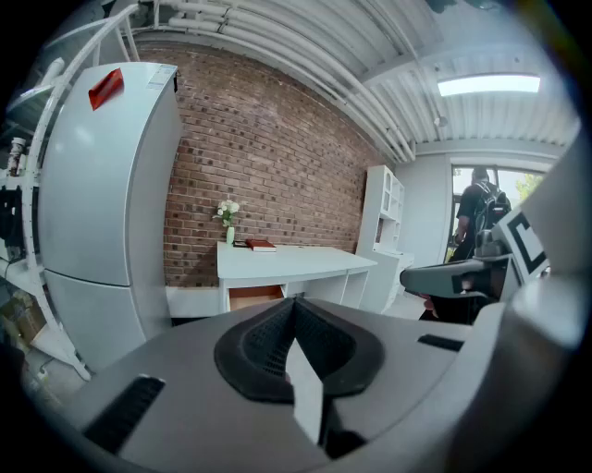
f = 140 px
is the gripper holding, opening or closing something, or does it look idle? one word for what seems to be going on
idle

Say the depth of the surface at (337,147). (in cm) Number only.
153

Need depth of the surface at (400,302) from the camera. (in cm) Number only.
182

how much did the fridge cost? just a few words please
can't tell from the photo

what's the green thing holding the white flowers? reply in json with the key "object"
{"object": "vase"}

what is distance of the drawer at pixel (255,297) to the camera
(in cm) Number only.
72

